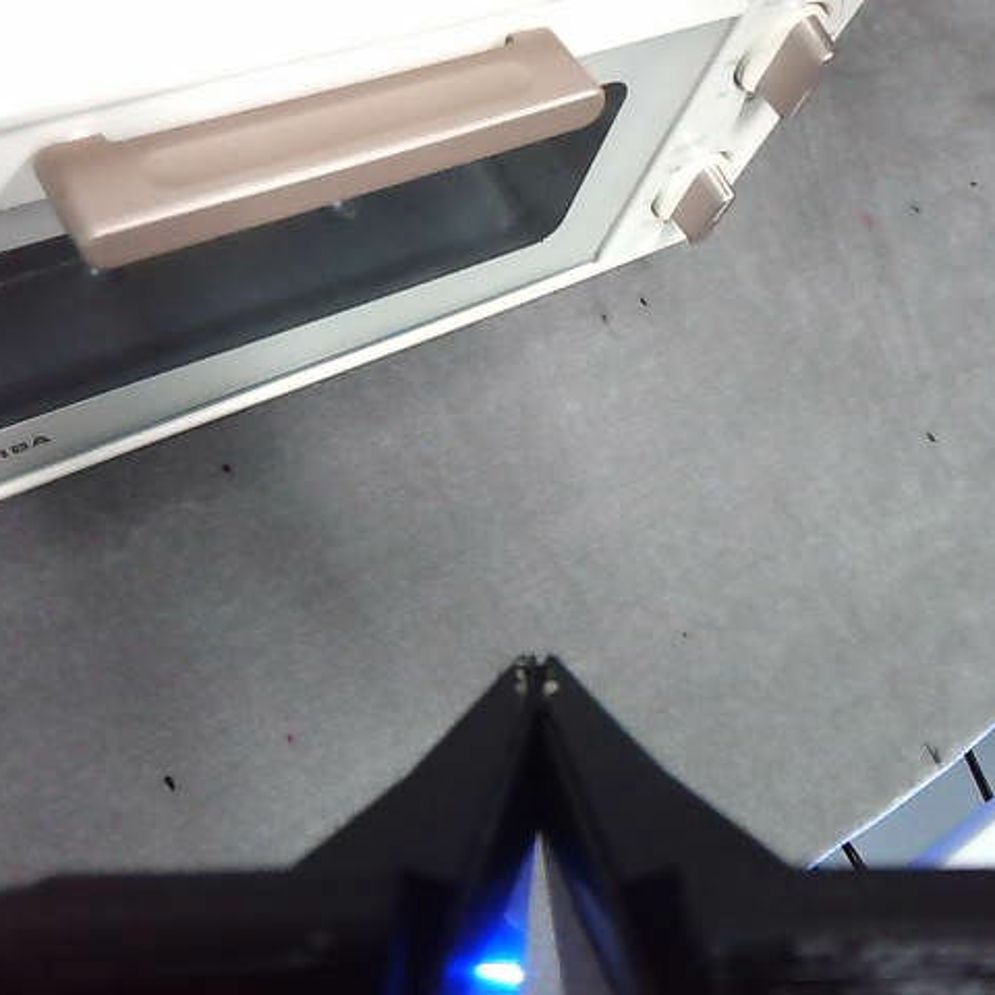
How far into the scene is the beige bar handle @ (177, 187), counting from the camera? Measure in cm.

19.8

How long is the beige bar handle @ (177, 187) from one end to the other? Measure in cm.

13.2

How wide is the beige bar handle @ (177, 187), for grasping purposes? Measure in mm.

25

